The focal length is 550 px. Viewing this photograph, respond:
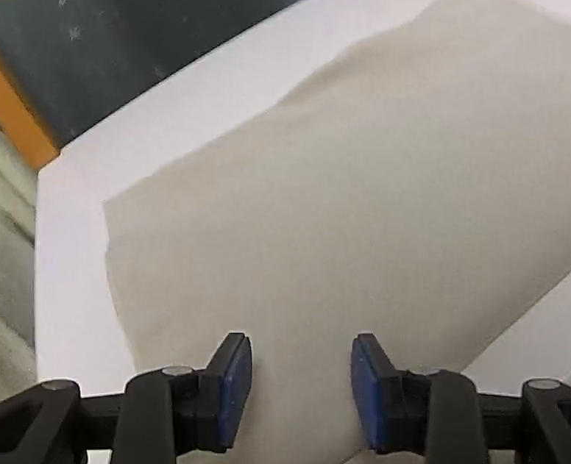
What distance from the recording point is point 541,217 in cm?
17.7

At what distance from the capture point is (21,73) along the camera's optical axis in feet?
2.032

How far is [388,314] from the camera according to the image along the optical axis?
6.89 inches

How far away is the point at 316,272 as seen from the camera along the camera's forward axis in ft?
0.650

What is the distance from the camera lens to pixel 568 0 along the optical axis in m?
0.282

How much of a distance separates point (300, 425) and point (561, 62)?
192 mm

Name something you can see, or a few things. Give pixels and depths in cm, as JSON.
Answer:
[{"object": "pale beige folded cloth", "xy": [359, 181], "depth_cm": 22.2}, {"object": "chair", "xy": [182, 101], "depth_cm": 39.3}]

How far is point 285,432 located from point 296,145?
0.140 meters

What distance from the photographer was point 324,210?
0.717 ft

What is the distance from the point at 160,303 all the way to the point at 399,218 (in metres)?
0.099

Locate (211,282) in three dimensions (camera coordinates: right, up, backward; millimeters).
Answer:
(-29, -20, -213)

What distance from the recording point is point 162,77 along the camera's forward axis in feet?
2.294

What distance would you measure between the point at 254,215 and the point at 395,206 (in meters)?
0.061

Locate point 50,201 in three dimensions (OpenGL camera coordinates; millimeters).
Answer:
(-165, 21, -363)

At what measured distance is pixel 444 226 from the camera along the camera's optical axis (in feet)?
0.624

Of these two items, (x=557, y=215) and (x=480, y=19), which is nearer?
(x=557, y=215)

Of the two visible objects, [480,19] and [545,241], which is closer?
[545,241]

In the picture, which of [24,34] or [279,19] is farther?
[24,34]
